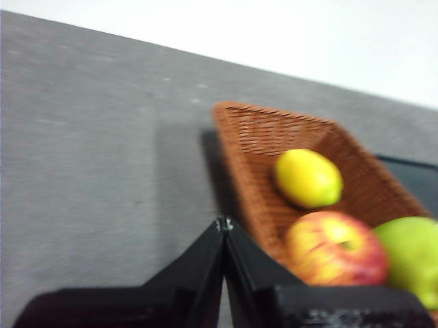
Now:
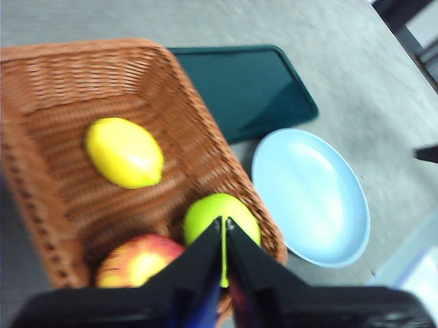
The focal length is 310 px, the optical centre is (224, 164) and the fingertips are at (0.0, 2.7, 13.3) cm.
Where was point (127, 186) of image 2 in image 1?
[307, 204]
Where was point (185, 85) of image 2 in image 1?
[357, 148]
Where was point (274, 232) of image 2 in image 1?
out of view
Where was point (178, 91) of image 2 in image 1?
[350, 154]
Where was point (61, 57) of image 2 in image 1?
[266, 114]
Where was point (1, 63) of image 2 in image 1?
[230, 108]
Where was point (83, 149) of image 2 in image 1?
[271, 181]
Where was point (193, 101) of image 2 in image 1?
[364, 157]
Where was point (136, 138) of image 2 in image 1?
[319, 164]
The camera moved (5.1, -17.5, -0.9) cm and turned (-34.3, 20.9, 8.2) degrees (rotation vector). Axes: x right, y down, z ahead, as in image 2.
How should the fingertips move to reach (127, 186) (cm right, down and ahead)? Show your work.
Same point in image 1: (307, 204)
Lens distortion: small
Without the rotation = (307, 204) rotated by (34.3, -20.9, -8.2) degrees = (182, 1)
Parallax in y = 1 - 186 = -185 px
Pixels from centre = 1 - 164 = -163 px
Depth = (focal length · move down - pixels from centre · move ahead) / parallax = (310 · (-17.5) - (-163) · (-0.9)) / (-185) = (-5425 - 146.7) / (-185) = -5571.7 / (-185) = 30.1 cm
Right of the camera = (x - centre x) · depth / focal length = (127 - 224) · 30.1 / 310 = -9.4 cm
Down from the camera = (y - centre y) · depth / focal length = (186 - 164) · 30.1 / 310 = 2.1 cm
Offset = (right, down, depth) - fingertips = (-9.4, 2.1, 30.1) - (0.0, 2.7, 13.3) = (-9.4, -0.6, 16.8) cm
Between the fingers? no
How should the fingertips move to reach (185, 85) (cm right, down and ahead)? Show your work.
Same point in image 1: (357, 148)
Lens distortion: small
Without the rotation = (357, 148) rotated by (34.3, -20.9, -8.2) degrees = (231, -76)
Parallax in y = -76 - 85 = -161 px
Pixels from centre = -76 - 164 = -240 px
Depth = (focal length · move down - pixels from centre · move ahead) / parallax = (310 · (-17.5) - (-240) · (-0.9)) / (-161) = (-5425 - 216) / (-161) = -5641 / (-161) = 35.0 cm
Right of the camera = (x - centre x) · depth / focal length = (185 - 224) · 35.0 / 310 = -4.4 cm
Down from the camera = (y - centre y) · depth / focal length = (85 - 164) · 35.0 / 310 = -8.9 cm
Offset = (right, down, depth) - fingertips = (-4.4, -8.9, 35.0) - (0.0, 2.7, 13.3) = (-4.4, -11.6, 21.7) cm
Between the fingers? no
